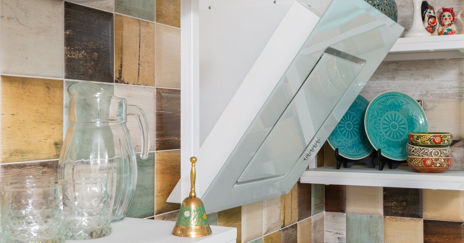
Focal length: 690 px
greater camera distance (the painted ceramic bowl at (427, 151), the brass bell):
painted ceramic bowl
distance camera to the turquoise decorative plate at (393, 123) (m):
2.16
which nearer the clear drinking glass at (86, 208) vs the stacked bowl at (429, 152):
clear drinking glass
